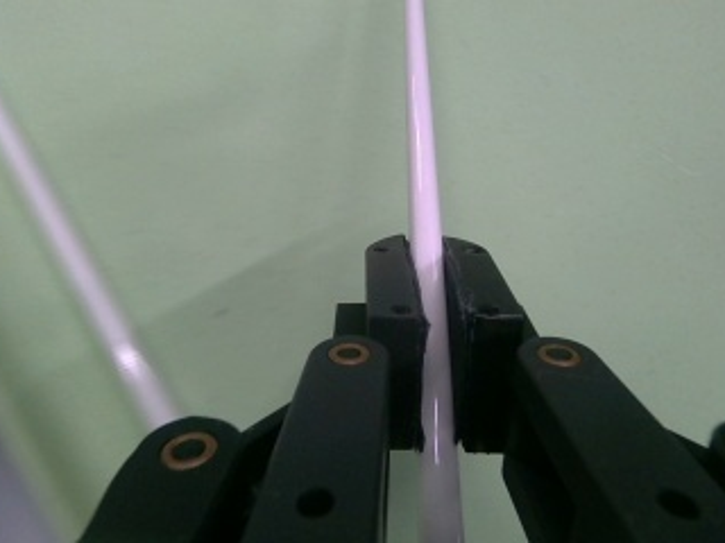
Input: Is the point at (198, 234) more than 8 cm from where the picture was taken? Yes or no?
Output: Yes
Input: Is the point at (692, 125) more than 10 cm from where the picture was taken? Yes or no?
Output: Yes
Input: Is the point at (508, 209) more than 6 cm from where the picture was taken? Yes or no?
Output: Yes
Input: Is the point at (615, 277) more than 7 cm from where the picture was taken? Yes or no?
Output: Yes
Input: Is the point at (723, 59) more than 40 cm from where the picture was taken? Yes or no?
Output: No
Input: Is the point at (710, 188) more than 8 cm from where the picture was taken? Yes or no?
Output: Yes
